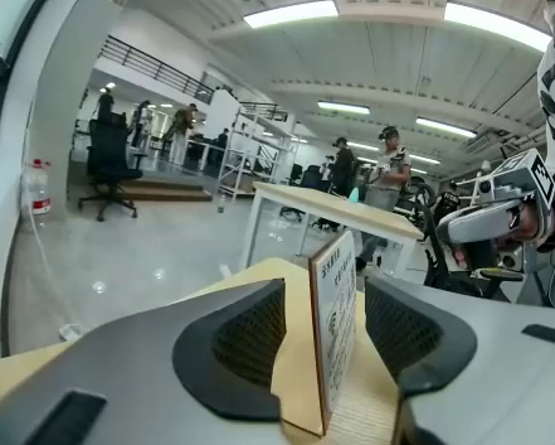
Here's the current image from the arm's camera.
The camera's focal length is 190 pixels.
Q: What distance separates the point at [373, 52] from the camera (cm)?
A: 172.4 centimeters.
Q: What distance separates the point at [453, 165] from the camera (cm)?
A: 362.1 centimeters.
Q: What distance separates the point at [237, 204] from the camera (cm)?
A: 360.7 centimeters.
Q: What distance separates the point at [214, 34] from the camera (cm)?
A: 222.4 centimeters.
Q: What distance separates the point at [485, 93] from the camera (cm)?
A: 130.3 centimeters.
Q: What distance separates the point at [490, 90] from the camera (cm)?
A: 117.7 centimeters.
